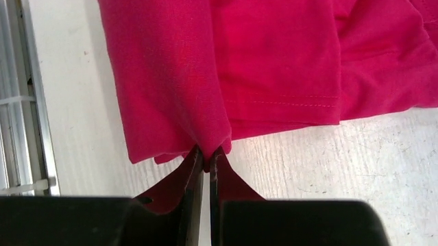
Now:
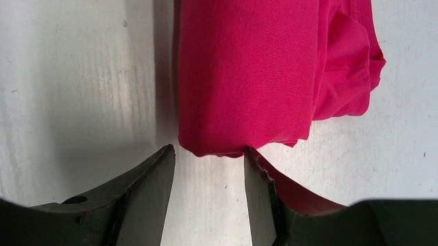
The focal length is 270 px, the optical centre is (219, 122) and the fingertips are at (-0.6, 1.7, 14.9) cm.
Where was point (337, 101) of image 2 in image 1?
[380, 91]
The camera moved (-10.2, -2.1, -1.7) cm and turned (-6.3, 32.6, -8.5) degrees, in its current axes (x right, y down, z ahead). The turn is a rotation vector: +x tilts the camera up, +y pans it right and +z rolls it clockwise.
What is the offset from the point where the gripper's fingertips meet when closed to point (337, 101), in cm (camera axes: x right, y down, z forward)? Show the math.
Same point in image 1: (380, 91)
Lens distortion: small
Corrected for the turn = (380, 91) rotated by (6.3, -32.6, 8.5) degrees = (216, 77)
Shift in x = 216 - 337 = -121 px
Pixels from centre = 216 - 219 = -3 px
Depth = (focal length * move right - pixels from centre * move ahead) / shift = (270 * (-10.2) - (-3) * (-1.7)) / (-121) = (-2754 - 5.1) / (-121) = -2759.1 / (-121) = 22.8 cm
Right of the camera = (x - centre x) * depth / focal length = (337 - 219) * 22.8 / 270 = 10.0 cm
Down from the camera = (y - centre y) * depth / focal length = (101 - 122) * 22.8 / 270 = -1.8 cm
Offset = (right, down, depth) - fingertips = (10.0, -1.8, 22.8) - (-0.6, 1.7, 14.9) = (10.6, -3.5, 7.9) cm
Between the fingers? no
